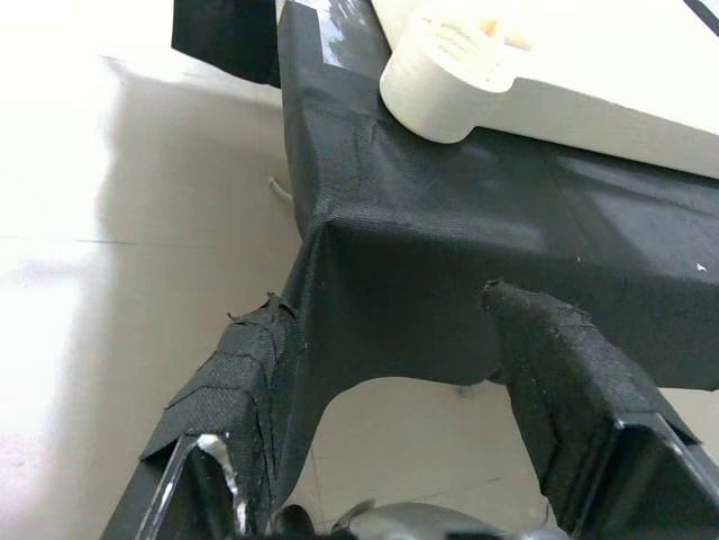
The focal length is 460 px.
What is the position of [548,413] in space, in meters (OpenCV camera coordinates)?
(0.031, 0.024, 0.077)

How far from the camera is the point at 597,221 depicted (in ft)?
0.90

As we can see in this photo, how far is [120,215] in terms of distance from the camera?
843 millimetres

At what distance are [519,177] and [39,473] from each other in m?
0.74

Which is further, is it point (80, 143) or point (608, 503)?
point (80, 143)

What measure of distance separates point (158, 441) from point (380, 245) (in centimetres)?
14.7

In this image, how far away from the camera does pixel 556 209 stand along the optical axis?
10.29 inches

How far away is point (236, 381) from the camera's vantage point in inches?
2.78

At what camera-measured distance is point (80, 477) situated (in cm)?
65.4

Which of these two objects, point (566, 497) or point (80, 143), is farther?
point (80, 143)

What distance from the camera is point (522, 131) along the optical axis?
0.28 metres

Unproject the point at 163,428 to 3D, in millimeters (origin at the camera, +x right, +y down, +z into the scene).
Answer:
(-28, 22, 64)

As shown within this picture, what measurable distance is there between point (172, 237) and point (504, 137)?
740 mm

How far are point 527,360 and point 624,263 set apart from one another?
0.711ft

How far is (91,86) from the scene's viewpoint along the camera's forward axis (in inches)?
36.65

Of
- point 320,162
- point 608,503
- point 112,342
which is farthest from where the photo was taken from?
point 112,342

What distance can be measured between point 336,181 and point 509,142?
0.443 feet

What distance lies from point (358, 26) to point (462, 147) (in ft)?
0.35

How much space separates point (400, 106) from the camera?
236 mm

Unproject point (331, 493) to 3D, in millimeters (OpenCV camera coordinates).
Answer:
(-54, 387, 792)

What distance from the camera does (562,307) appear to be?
0.09m

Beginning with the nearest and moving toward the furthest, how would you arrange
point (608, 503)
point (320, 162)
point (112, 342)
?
1. point (608, 503)
2. point (320, 162)
3. point (112, 342)

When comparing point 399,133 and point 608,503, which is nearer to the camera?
point 608,503
